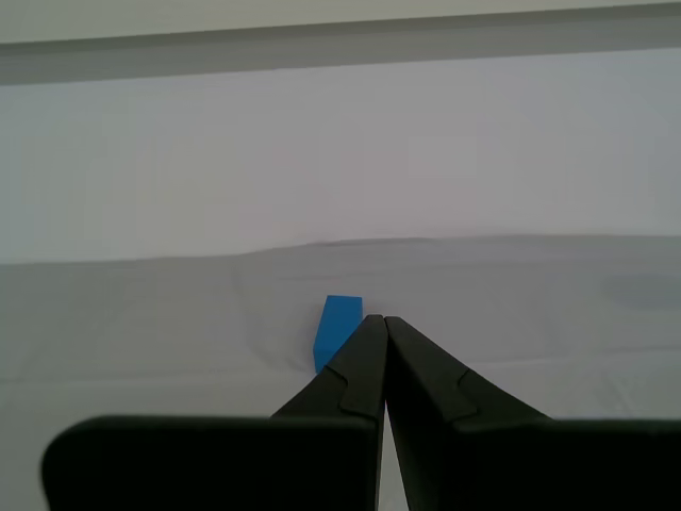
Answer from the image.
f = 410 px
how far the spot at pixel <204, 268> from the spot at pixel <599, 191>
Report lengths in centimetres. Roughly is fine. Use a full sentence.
The spot at pixel <204, 268> and the spot at pixel <599, 191> sit about 53cm from each other.
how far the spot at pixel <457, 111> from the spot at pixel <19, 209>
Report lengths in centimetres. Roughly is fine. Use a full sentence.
The spot at pixel <457, 111> and the spot at pixel <19, 209> sit about 58cm from each other.
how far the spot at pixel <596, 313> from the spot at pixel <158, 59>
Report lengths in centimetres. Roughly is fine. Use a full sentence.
The spot at pixel <596, 313> and the spot at pixel <158, 59> sit about 56cm from each other.
